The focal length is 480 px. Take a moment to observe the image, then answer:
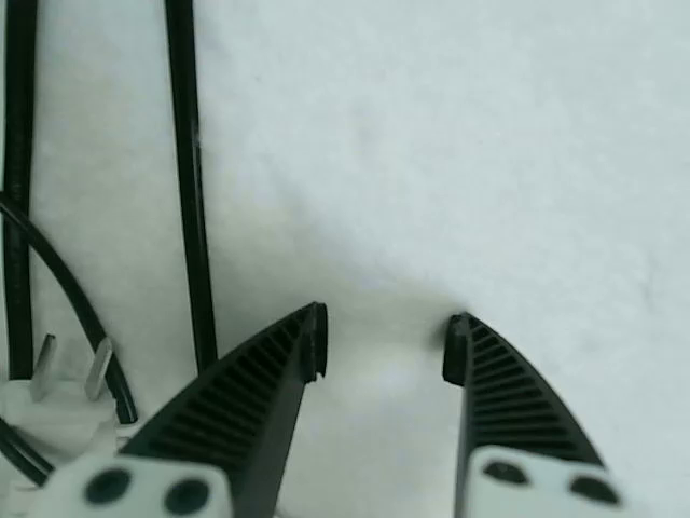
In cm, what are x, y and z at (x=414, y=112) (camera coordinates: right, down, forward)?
(1.6, -3.9, 12.8)

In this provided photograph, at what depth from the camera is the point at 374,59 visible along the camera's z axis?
0.407 feet

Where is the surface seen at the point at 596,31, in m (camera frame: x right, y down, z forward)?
(0.060, -0.056, 0.121)

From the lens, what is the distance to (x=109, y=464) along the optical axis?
7.6 centimetres

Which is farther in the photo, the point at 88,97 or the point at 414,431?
the point at 414,431

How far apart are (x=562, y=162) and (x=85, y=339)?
146mm

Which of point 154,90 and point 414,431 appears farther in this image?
point 414,431

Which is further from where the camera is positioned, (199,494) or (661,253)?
(661,253)

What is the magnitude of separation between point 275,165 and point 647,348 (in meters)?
0.125

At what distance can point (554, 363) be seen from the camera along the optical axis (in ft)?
0.502

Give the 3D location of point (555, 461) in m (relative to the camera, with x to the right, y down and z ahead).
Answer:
(0.032, 0.032, 0.078)

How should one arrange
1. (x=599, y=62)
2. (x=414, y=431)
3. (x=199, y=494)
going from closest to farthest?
(x=199, y=494) < (x=599, y=62) < (x=414, y=431)

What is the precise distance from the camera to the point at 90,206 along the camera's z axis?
0.442ft

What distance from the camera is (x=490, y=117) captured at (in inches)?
5.06

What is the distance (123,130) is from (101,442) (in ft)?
0.292

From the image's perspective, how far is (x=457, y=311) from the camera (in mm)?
147

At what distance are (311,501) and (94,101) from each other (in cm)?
14.4

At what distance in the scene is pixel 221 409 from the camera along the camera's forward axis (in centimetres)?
9.3

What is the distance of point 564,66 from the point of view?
124 millimetres

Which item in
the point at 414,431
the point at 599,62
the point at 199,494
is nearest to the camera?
the point at 199,494

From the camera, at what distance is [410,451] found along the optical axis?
0.165m

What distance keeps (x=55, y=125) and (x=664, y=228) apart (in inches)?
6.61

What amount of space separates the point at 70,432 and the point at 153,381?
2.6 cm
